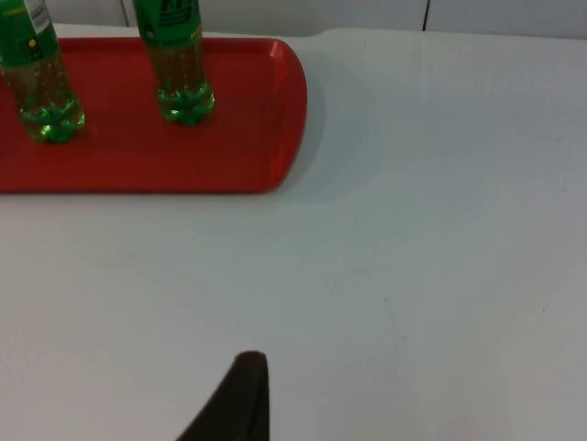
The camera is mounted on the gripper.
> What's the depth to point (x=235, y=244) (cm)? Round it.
50 centimetres.
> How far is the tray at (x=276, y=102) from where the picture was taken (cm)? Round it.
63 centimetres.
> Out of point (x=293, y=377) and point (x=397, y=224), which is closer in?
Point (x=293, y=377).
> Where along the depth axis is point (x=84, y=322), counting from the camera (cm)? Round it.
45 centimetres.
